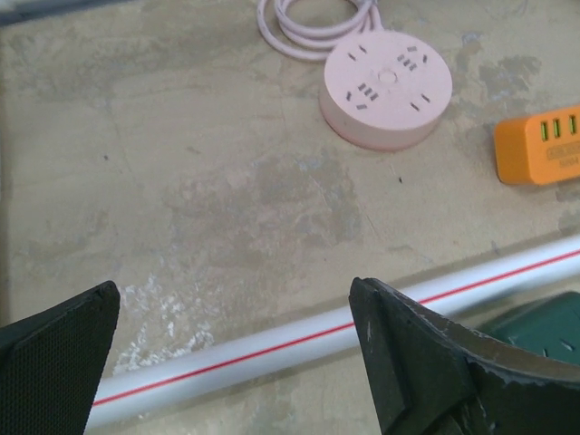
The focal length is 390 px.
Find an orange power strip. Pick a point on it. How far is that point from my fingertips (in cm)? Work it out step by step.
Where the fingertips would meet: at (241, 285), depth ≈ 14.8 cm
Orange power strip: at (556, 145), depth ≈ 26.7 cm
Ahead = object depth - fingertip depth = 26.7 - 14.8 = 11.9 cm
Right of the fingertips ≈ 21.2 cm
Down from the fingertips ≈ -7.7 cm
Total distance = √(ahead² + right² + down²) = √(11.9² + 21.2² + (-7.7)²) = 25.5 cm
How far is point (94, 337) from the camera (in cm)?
12.1
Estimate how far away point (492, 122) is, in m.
0.322
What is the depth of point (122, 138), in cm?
31.8
